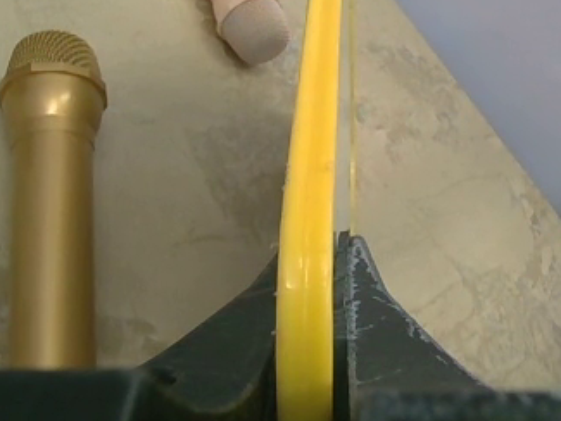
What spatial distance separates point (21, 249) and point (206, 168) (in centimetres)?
14.0

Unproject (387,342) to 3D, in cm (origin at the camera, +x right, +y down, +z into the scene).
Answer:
(1.4, 1.7, 9.0)

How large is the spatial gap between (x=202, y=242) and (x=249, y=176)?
66 mm

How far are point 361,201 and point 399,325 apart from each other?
1.303 feet

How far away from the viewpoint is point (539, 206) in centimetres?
66.4

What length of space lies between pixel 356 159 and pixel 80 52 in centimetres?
23.5

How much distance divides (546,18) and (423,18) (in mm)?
138

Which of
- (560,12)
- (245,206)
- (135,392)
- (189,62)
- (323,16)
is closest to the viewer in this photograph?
(135,392)

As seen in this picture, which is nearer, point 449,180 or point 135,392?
point 135,392

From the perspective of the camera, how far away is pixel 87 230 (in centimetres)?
30.9

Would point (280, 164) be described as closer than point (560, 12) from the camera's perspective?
Yes

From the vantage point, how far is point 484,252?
55.2 centimetres

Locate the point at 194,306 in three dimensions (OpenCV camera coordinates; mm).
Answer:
(-43, 48, 356)

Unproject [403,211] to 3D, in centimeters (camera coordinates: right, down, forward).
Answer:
(9.4, 0.1, 51.2)

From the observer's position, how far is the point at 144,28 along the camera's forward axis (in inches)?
17.53

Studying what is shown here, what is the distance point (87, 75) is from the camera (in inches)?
12.95

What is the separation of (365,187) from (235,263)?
0.15 metres

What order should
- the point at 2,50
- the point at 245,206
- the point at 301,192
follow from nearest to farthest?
1. the point at 301,192
2. the point at 2,50
3. the point at 245,206

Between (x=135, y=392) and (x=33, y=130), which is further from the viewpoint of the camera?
(x=33, y=130)

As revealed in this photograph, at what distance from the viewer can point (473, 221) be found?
1.864ft

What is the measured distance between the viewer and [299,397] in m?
0.08

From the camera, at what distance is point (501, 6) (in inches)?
26.89

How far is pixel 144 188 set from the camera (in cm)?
37.7
